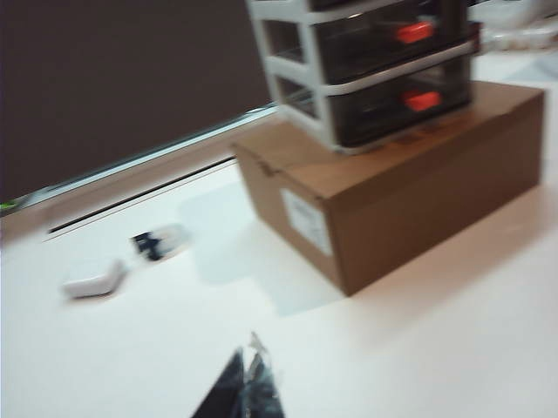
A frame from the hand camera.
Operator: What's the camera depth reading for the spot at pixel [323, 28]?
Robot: 10.9 inches
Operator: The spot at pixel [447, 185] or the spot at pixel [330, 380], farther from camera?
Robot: The spot at pixel [447, 185]
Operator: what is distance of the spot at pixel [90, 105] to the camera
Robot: 24.1 inches
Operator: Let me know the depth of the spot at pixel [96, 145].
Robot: 25.2 inches
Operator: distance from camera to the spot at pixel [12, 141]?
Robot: 23.1 inches
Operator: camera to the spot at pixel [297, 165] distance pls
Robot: 12.5 inches
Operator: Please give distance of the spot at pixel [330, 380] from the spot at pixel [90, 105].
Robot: 22.0 inches
